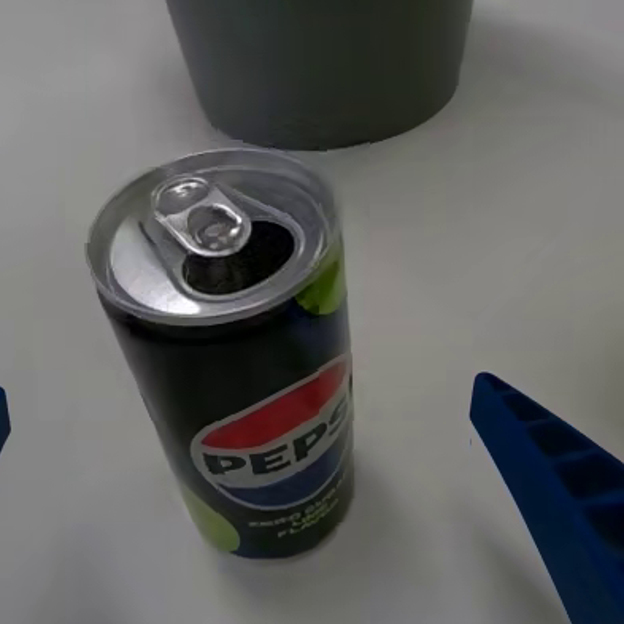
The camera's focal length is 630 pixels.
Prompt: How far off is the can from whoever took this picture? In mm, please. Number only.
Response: 114

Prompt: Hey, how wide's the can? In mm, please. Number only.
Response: 46

